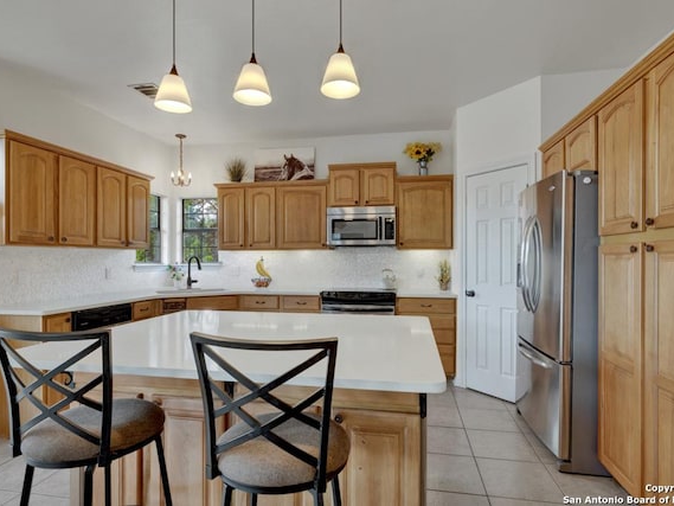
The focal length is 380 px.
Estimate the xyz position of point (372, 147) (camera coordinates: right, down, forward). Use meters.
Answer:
(0.45, -1.33, 4.74)

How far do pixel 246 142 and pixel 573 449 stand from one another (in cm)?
472

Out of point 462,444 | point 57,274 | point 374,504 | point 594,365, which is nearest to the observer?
point 374,504

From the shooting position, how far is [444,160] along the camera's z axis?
14.9 ft

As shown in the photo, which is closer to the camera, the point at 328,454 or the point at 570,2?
the point at 328,454

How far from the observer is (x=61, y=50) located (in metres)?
2.81

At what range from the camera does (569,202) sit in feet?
7.29

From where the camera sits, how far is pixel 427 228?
169 inches

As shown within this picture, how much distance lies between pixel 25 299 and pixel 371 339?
309 centimetres

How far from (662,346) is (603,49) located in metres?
2.33

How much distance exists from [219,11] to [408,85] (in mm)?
1714

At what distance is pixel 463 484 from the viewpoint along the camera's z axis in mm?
2171

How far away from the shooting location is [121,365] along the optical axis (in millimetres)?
1371

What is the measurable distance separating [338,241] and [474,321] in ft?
5.72

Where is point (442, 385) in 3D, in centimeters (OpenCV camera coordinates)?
(33, 42, 118)

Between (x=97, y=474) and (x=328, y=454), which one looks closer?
(x=328, y=454)

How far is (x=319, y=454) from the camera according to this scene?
1.10 m

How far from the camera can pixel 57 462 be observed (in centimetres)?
124

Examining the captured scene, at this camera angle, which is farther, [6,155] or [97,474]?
[6,155]

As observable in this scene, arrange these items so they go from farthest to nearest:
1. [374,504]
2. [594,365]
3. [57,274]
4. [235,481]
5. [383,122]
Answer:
[383,122]
[57,274]
[594,365]
[374,504]
[235,481]

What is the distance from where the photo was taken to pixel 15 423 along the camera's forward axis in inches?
51.4

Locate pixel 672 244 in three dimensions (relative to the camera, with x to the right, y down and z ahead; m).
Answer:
(1.41, -0.04, 1.56)

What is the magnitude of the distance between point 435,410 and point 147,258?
3917 mm
